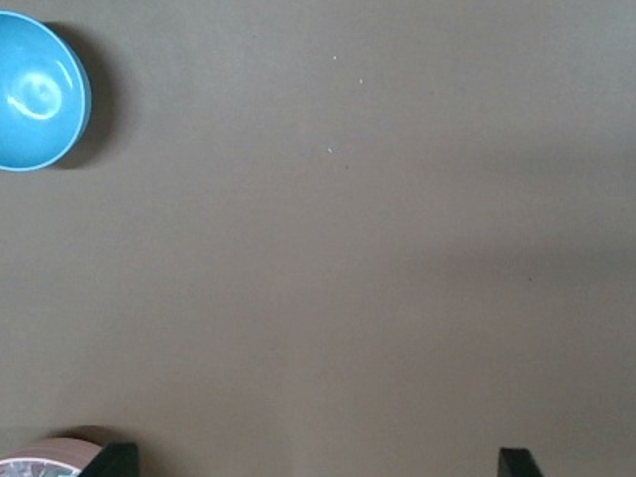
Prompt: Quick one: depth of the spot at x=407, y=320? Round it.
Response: ~0.62 m.

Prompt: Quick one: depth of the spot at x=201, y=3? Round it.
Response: ~0.57 m.

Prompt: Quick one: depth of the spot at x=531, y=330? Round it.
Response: ~0.61 m.

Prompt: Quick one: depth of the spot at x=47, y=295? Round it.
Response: ~0.64 m.

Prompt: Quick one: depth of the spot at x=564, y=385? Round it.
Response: ~0.62 m.

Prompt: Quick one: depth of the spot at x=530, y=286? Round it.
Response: ~0.60 m.

